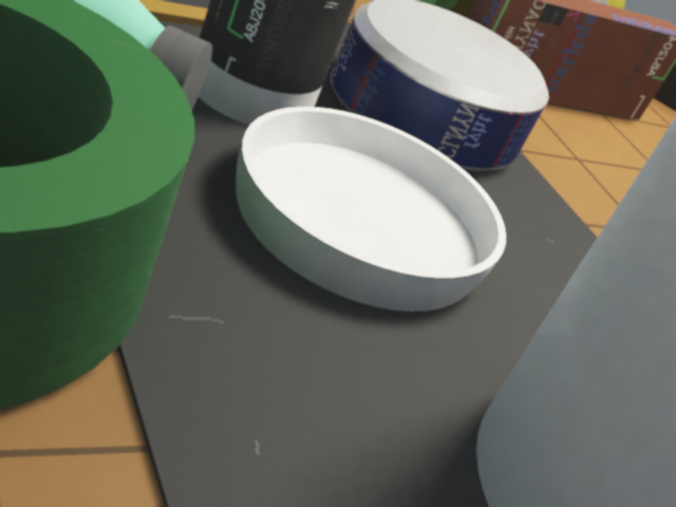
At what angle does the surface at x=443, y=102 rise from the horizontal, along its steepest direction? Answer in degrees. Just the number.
90
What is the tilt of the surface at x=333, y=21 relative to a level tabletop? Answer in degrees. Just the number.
90
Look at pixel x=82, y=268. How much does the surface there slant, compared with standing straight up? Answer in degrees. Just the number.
0
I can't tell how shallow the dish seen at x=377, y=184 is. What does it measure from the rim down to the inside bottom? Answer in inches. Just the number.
0.5
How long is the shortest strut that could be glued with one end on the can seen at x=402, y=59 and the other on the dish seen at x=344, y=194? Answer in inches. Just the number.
0.5
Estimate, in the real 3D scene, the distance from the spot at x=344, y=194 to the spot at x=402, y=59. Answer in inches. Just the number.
2.5
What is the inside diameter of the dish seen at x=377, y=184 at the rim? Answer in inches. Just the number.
3.3
